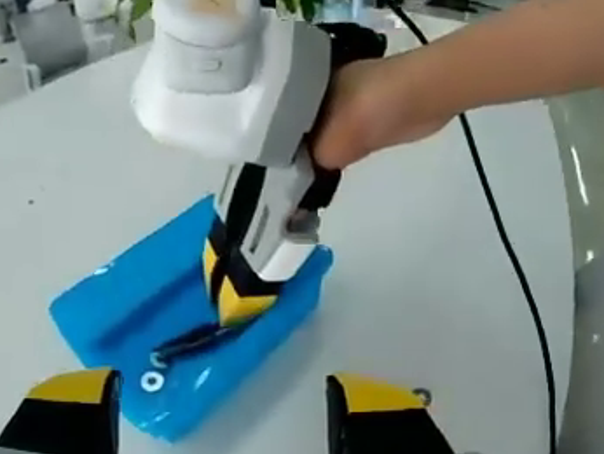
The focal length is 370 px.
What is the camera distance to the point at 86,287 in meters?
0.224

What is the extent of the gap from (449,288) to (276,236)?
7.53 inches

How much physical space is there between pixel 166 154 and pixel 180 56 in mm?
381

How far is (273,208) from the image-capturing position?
17.6 cm

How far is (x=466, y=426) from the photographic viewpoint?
0.678ft

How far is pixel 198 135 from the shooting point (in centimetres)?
13.1

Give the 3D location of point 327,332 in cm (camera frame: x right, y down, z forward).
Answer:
(2.1, 7.8, 26.8)

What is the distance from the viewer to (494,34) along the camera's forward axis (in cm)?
13.5

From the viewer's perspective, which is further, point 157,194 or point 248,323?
point 157,194

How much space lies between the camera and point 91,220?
355mm

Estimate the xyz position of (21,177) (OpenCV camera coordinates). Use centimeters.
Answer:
(-40.5, -6.7, 42.3)

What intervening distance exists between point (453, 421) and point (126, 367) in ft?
0.754

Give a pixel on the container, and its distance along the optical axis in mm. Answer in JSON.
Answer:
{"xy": [110, 308], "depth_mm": 246}

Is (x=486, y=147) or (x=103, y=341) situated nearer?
(x=103, y=341)

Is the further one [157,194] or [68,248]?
[157,194]

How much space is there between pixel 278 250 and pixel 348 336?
4.78 inches

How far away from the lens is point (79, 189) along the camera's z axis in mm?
400

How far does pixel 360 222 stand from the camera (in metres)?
0.360
